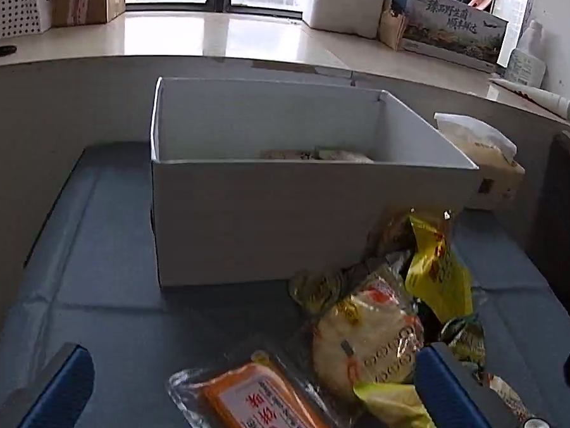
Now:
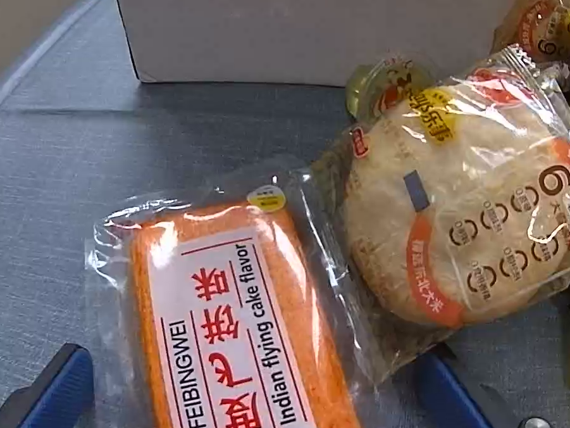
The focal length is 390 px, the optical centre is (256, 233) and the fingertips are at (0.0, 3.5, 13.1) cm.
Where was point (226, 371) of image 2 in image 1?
out of view
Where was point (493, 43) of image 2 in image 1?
[367, 242]
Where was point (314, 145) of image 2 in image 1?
[275, 324]
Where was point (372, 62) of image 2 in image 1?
[303, 271]
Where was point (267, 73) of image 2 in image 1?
[238, 279]
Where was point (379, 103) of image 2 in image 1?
[314, 299]
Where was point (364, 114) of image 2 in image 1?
[304, 300]
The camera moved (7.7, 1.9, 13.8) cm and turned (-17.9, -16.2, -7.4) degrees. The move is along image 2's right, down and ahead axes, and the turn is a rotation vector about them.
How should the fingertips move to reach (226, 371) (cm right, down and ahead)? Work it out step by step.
In image 1: out of view, so can't triangulate
Depth ≈ 10.0 cm
Right of the camera ≈ -0.8 cm
Down from the camera ≈ 3.7 cm
Offset = (right, down, depth) - fingertips = (-0.8, 3.7, 10.0) - (0.0, 3.5, 13.1) = (-0.8, 0.2, -3.1) cm
Is that point where the fingertips would close? maybe
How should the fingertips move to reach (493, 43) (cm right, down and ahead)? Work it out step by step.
In image 1: (367, 242)
Lens distortion: too large to triangulate
Depth ≈ 14.7 cm
Right of the camera ≈ 11.5 cm
Down from the camera ≈ -9.3 cm
Offset = (right, down, depth) - fingertips = (11.5, -9.3, 14.7) - (0.0, 3.5, 13.1) = (11.5, -12.8, 1.6) cm
Is that point where the fingertips would close? no
